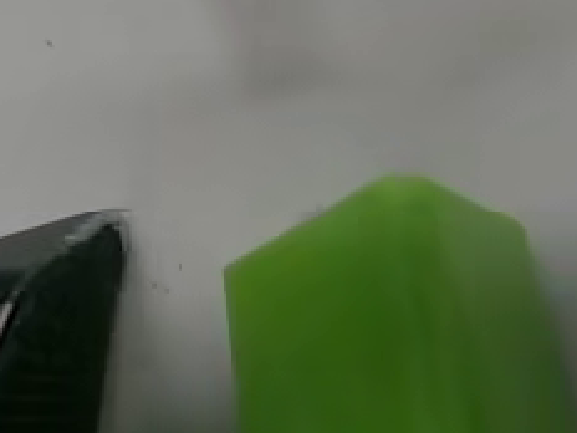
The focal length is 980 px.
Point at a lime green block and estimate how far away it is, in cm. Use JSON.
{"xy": [406, 409], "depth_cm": 7.6}
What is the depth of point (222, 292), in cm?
10.1
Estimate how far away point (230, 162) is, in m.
0.105
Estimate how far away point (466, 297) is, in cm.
8.2
